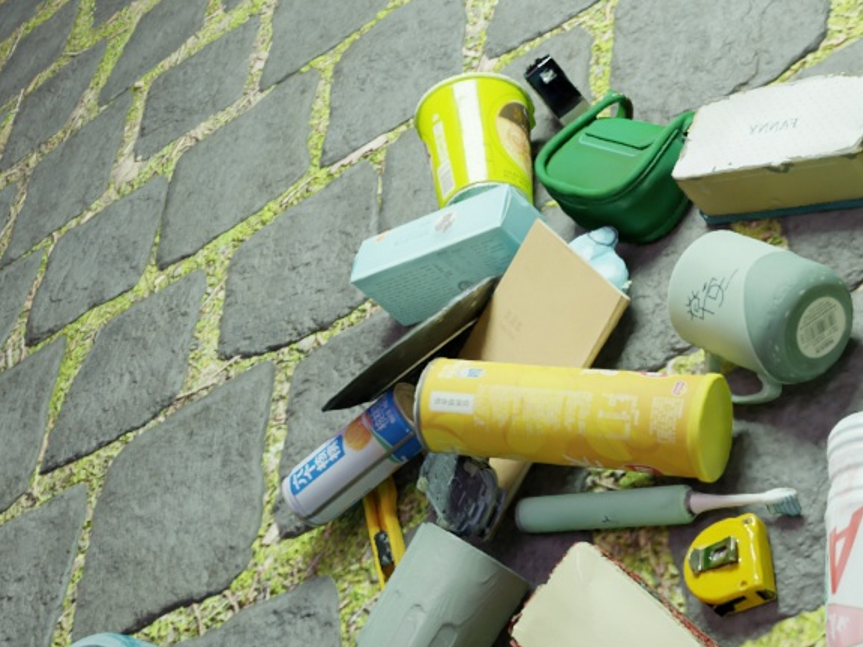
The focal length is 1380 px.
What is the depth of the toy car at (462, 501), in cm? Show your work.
Opposite edges: (462, 455), (462, 537)
Real size ≈ 6.0 cm
Apparent size = 537 - 455 = 82 px
Depth = focal length * real size / apparent size = 1380 * 6.0 / 82 = 101.0 cm
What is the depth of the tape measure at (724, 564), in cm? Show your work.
Opposite edges: (719, 520), (743, 611)
Real size ≈ 5.9 cm
Apparent size = sqrt((743 - 719)^2 + (611 - 520)^2) = 94 px
Depth = focal length * real size / apparent size = 1380 * 5.9 / 94 = 86.6 cm
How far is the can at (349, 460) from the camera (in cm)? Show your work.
Opposite edges: (276, 520), (413, 414)
Real size ≈ 13.8 cm
Apparent size = sqrt((413 - 276)^2 + (520 - 414)^2) = 173 px
Depth = focal length * real size / apparent size = 1380 * 13.8 / 173 = 110.1 cm
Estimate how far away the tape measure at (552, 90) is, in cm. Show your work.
Opposite edges: (534, 60), (576, 117)
Real size ≈ 6.4 cm
Apparent size = sqrt((576 - 534)^2 + (117 - 60)^2) = 71 px
Depth = focal length * real size / apparent size = 1380 * 6.4 / 71 = 124.4 cm
